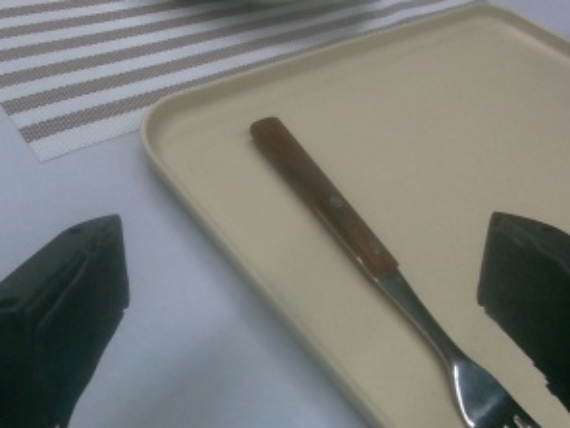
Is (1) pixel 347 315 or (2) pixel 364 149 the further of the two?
(2) pixel 364 149

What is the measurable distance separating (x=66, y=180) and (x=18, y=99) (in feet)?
0.206

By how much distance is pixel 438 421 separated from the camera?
14.6 centimetres

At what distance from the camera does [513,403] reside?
154 millimetres

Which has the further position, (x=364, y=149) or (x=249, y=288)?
(x=364, y=149)

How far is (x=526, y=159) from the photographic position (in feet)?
0.864

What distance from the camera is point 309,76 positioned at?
266 mm

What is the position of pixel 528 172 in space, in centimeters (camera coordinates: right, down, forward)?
(14.4, -2.5, 25.4)

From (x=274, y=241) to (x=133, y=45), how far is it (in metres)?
0.163

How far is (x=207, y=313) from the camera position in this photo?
0.156m

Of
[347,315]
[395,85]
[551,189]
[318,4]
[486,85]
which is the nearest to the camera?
[347,315]

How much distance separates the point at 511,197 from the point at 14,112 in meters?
0.263

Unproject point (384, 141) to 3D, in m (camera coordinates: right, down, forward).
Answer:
(0.056, -0.041, 0.242)

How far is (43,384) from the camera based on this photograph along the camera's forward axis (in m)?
0.062

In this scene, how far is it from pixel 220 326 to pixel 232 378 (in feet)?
0.063

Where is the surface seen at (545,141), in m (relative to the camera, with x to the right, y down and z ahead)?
(0.171, -0.047, 0.281)

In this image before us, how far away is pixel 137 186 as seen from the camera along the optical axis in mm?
186

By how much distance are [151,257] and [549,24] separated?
46.3 centimetres

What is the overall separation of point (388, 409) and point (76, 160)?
0.165 metres

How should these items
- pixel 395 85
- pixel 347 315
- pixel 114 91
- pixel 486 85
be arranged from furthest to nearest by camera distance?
1. pixel 486 85
2. pixel 395 85
3. pixel 114 91
4. pixel 347 315

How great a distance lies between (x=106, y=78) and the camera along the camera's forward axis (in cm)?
22.8

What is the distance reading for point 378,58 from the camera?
30.1cm

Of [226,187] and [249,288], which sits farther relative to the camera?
[226,187]
